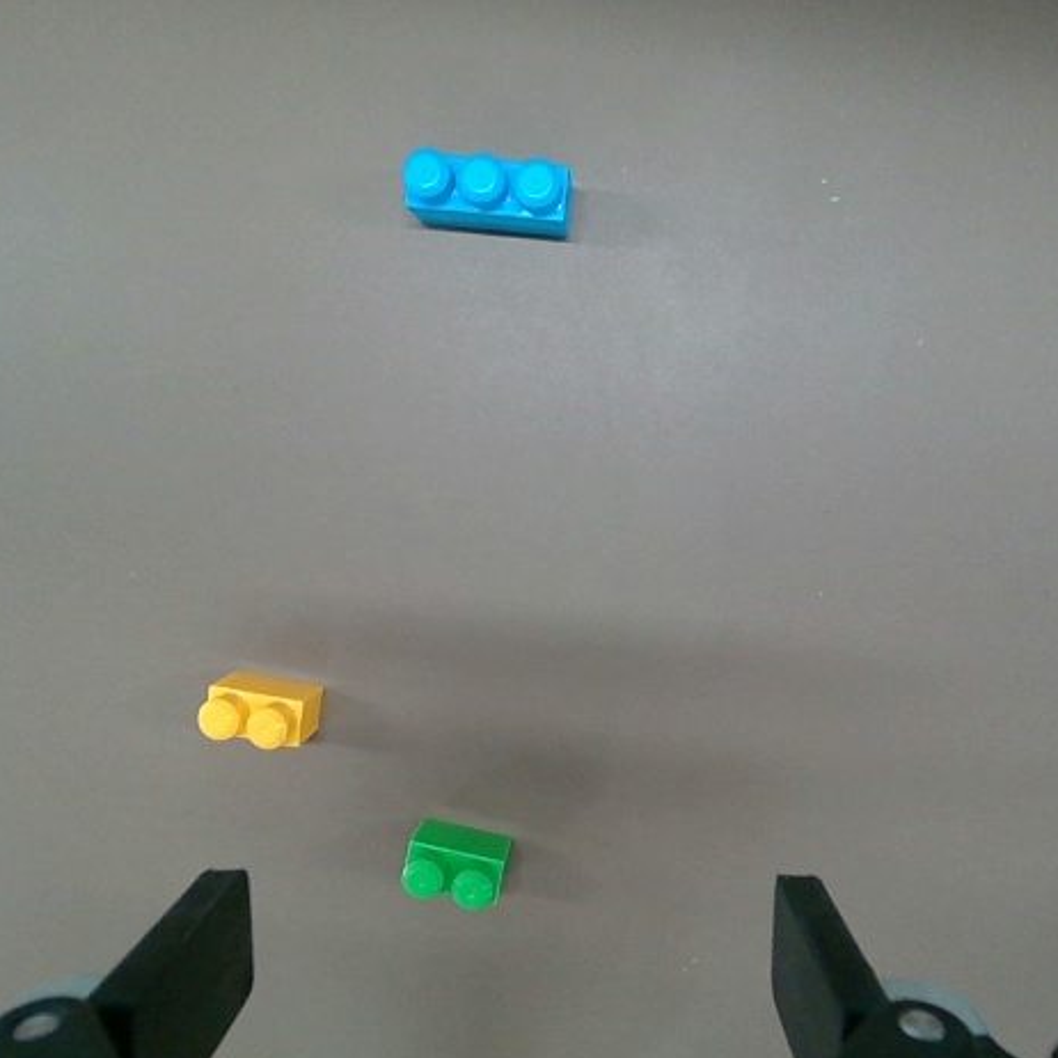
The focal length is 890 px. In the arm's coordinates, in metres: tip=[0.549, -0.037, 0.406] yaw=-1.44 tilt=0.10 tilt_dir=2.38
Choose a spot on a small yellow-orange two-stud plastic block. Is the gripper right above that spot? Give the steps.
Small yellow-orange two-stud plastic block: at (273, 711)
Where the gripper would land: (606, 559)
Offset right in the image ≈ -0.205 m
Offset up in the image ≈ -0.086 m
Image right, in the arm's axes = (cos(yaw), sin(yaw)) = (cos(-1.44), sin(-1.44)) = (0.130, -0.991)
Image up, in the arm's axes = (-sin(yaw), cos(yaw)) = (0.991, 0.130)
Move = offset right * image right + offset up * image up = -0.205 * (0.130, -0.991) + (-0.086) * (0.991, 0.130) = (-0.112, 0.192) m
Target = tip + move = (0.549, -0.037) + (-0.112, 0.192) = (0.437, 0.155) m
Distance to move = sqrt((-0.112)^2 + 0.192^2) = 0.222 m
Lined up (within 0.02 m)? 0.222 >= 0.02, so no
